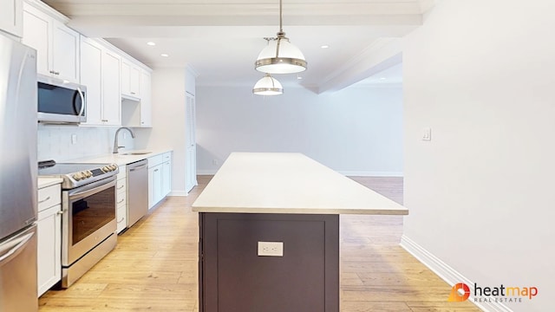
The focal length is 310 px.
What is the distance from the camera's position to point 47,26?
8.56 feet

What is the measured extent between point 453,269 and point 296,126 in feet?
20.5

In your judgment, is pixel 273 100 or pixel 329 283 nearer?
pixel 329 283

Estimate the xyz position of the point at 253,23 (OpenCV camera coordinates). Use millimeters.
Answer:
(-222, -1231, 2920)

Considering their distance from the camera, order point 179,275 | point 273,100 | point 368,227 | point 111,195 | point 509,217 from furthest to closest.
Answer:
point 273,100 → point 368,227 → point 111,195 → point 179,275 → point 509,217

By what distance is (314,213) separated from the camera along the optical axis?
4.63 feet

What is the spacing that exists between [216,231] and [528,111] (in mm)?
1801

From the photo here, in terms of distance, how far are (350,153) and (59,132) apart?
6719mm

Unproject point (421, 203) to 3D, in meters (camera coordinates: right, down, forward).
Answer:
(1.34, 0.44, 2.91)

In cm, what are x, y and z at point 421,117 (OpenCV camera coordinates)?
(133, -36, 289)

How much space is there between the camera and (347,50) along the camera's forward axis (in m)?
4.57

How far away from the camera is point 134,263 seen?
9.27 feet

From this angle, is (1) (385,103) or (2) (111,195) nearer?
(2) (111,195)

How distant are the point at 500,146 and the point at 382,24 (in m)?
1.57

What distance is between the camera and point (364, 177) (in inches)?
327

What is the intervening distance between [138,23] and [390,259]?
3228 mm

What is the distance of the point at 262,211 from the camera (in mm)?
1425

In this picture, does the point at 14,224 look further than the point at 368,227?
No

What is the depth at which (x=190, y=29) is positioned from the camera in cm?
302

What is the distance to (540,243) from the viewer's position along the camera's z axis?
5.49 ft

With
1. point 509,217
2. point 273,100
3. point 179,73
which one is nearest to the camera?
point 509,217

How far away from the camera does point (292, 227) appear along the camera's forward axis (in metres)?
1.51

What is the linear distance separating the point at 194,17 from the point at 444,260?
9.93ft
